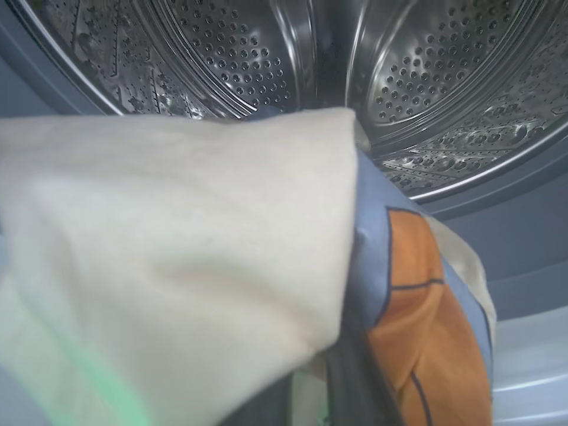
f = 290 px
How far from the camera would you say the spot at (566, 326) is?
10 centimetres.
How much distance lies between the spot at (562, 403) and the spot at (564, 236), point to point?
9 centimetres.
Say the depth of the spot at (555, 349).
11 centimetres.
